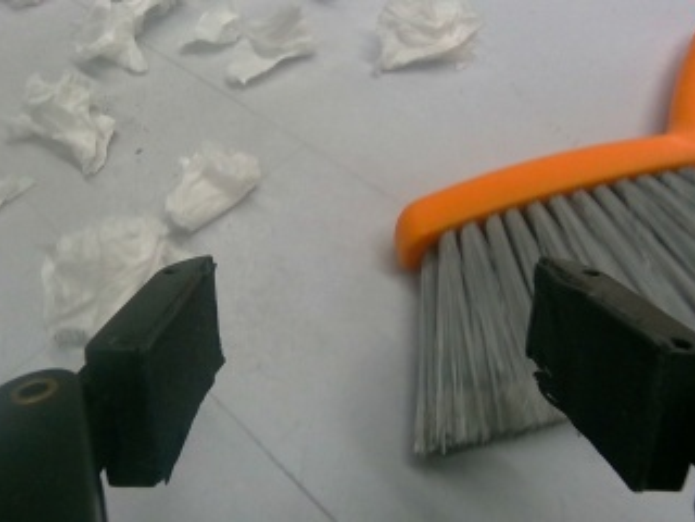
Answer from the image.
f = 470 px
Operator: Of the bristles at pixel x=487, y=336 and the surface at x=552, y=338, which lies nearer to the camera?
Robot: the surface at x=552, y=338
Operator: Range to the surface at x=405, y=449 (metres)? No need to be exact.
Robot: 0.13 m
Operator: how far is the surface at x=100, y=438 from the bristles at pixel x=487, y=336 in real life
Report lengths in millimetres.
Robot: 97 mm
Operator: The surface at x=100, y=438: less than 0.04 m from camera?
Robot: no
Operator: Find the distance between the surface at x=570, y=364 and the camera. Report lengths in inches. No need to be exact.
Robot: 3 in
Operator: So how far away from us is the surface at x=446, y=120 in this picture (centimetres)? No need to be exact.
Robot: 20 cm
